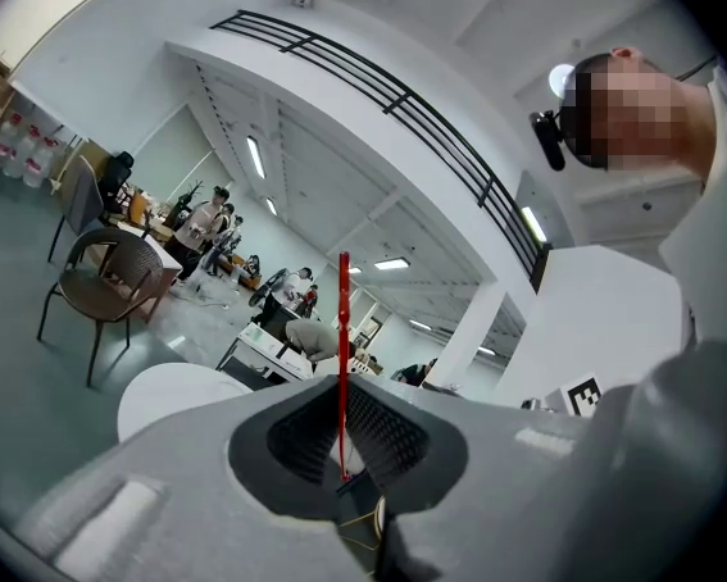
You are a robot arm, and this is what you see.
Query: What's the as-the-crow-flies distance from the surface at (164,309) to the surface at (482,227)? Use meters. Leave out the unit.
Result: 3.94
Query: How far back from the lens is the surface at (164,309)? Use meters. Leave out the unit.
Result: 1.73
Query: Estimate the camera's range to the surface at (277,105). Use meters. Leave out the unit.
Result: 1.67
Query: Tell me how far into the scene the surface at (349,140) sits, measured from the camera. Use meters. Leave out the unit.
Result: 1.52
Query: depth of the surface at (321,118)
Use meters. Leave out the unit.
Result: 1.40
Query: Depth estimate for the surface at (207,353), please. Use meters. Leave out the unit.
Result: 1.82
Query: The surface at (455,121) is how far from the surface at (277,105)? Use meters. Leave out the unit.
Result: 2.29
